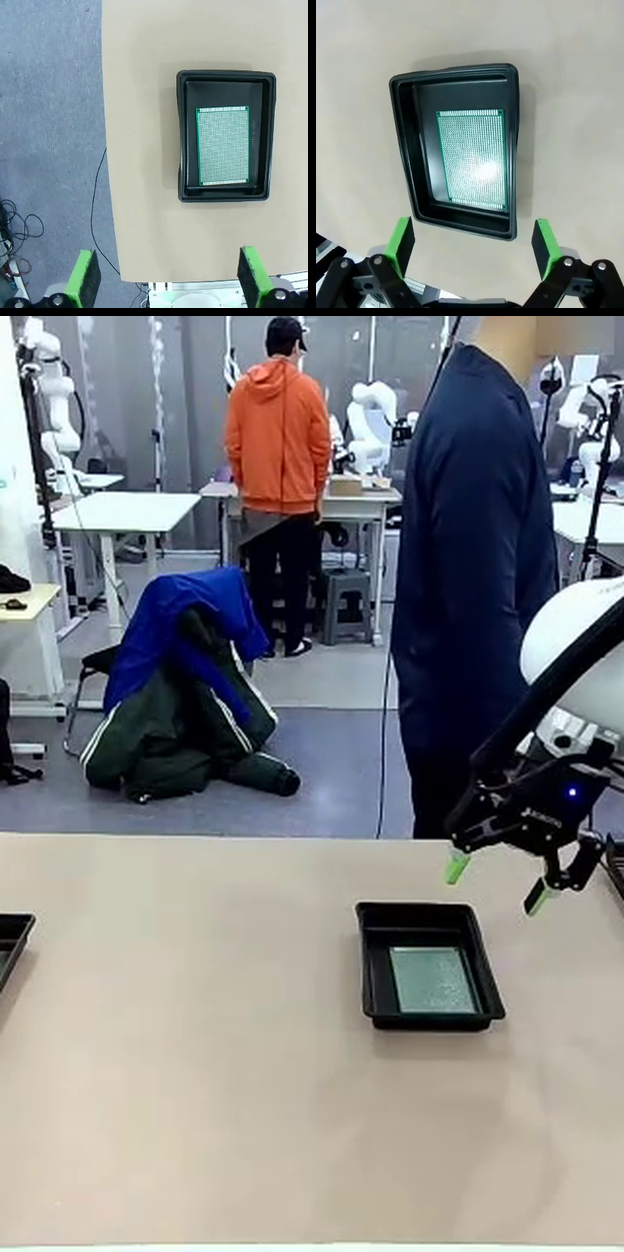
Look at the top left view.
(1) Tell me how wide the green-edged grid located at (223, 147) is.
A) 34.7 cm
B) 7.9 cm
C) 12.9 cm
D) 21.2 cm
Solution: B
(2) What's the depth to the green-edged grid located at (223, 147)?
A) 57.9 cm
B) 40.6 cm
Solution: B
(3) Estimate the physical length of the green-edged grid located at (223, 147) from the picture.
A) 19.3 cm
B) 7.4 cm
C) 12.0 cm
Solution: C
